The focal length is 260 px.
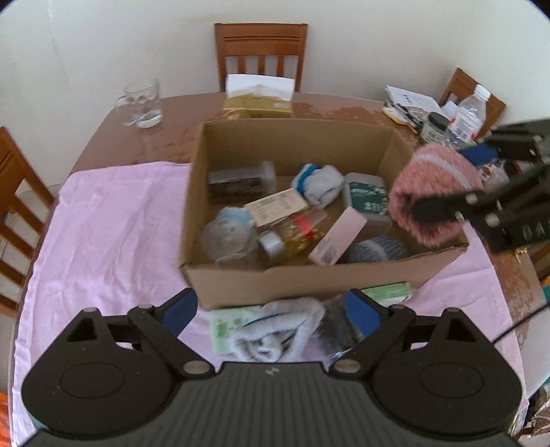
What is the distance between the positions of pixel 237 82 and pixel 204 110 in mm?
133

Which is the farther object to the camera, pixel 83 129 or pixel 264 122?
pixel 83 129

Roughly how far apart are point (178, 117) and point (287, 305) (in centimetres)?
48.2

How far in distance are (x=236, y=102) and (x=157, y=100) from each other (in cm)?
18.4

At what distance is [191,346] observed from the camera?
0.245 metres

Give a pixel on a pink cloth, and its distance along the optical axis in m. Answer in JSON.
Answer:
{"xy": [113, 220], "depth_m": 0.325}

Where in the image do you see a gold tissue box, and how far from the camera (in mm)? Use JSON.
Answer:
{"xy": [258, 100], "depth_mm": 442}

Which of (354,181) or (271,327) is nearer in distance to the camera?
(271,327)

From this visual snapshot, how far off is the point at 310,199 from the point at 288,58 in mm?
904

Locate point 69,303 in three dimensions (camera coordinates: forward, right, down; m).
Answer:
(0.245, -0.264, 0.092)

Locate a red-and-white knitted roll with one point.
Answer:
[433,192]

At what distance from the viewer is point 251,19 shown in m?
0.765

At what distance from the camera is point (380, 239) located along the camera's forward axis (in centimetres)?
30.1

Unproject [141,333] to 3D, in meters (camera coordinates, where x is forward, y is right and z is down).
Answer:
(0.075, -0.045, 0.035)

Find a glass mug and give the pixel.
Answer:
[141, 102]

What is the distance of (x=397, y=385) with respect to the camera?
49 mm

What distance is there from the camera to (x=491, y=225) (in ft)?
0.331

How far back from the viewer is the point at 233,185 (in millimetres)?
335

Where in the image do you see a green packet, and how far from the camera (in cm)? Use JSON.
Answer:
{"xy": [223, 326], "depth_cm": 24.2}

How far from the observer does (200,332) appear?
25.5cm

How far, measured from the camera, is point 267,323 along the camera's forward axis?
0.641 ft

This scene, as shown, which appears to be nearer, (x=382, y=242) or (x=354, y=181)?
(x=382, y=242)

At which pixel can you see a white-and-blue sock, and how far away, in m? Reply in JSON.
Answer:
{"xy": [319, 185], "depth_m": 0.341}
